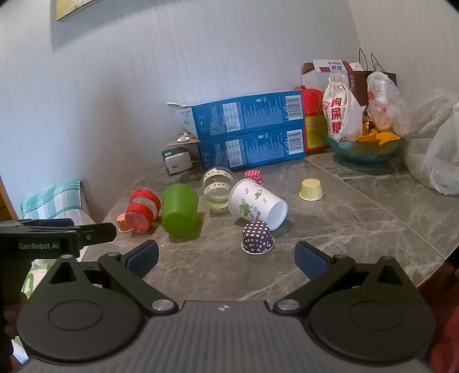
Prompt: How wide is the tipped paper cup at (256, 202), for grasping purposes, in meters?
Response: 0.058 meters

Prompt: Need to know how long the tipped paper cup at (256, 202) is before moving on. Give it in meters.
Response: 0.100 meters

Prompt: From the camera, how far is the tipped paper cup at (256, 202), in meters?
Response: 0.322 meters

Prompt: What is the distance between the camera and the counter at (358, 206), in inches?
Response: 13.1 inches

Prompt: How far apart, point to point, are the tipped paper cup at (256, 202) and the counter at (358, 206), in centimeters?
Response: 19.2 centimeters

